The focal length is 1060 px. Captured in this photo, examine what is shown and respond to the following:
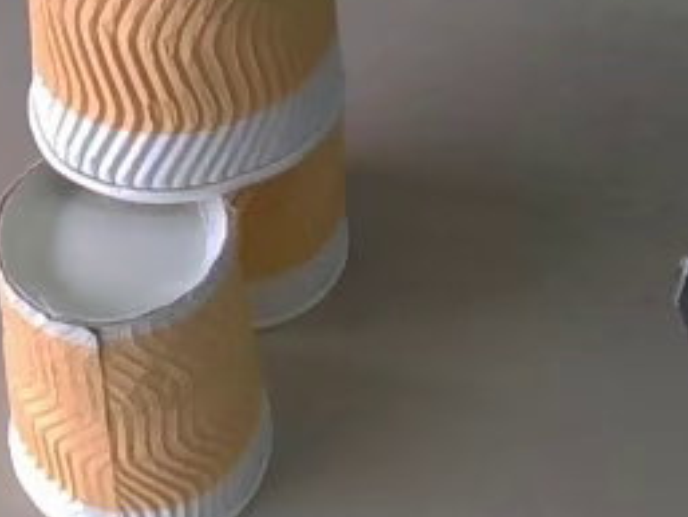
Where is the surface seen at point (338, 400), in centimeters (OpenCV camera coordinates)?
(-0.2, 3.9, 29.6)

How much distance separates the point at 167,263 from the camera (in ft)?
0.718

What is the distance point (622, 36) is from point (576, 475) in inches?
7.28

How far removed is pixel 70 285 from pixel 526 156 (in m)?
0.190

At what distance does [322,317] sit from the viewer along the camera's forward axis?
1.030 ft

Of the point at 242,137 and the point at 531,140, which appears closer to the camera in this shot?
the point at 242,137

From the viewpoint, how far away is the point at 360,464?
284 millimetres

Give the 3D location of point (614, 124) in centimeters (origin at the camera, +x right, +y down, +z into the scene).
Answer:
(9.0, -4.5, 37.1)

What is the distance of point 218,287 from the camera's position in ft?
0.721

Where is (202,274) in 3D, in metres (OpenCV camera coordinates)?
(-0.029, 0.003, 0.216)

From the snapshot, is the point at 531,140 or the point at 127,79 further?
the point at 531,140

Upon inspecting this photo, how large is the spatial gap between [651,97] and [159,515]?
229mm

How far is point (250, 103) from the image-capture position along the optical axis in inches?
8.71

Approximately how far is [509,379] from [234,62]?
0.443ft

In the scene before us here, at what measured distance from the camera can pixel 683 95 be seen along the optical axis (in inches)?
15.06

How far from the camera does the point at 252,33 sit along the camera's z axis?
213 millimetres

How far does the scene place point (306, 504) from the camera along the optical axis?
10.84 inches

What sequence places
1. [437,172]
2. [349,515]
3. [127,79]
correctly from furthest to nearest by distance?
[437,172] > [349,515] > [127,79]

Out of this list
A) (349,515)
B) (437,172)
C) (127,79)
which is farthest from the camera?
(437,172)

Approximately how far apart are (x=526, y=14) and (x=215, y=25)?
225mm

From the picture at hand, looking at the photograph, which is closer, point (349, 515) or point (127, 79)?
point (127, 79)

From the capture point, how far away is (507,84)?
15.02 inches

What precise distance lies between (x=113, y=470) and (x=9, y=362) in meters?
0.034
